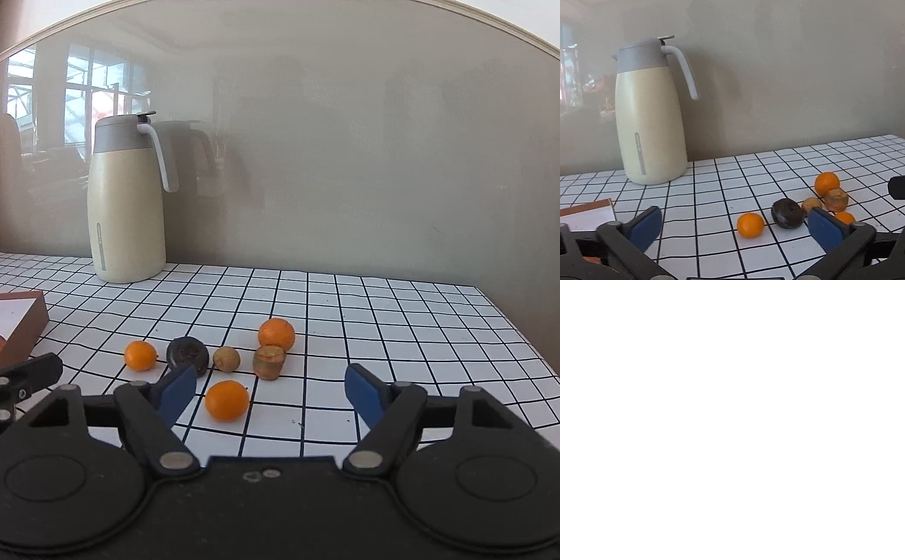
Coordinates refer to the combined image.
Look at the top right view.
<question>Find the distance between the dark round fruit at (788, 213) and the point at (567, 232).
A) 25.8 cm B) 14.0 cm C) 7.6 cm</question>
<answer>A</answer>
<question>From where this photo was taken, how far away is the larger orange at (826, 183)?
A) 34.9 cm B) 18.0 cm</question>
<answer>A</answer>
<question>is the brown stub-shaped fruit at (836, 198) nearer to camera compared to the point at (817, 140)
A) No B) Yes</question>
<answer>B</answer>
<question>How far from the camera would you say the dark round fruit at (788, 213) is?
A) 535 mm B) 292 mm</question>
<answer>B</answer>
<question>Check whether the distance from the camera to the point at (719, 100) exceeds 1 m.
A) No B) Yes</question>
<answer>A</answer>
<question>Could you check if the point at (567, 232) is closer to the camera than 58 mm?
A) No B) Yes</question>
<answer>A</answer>
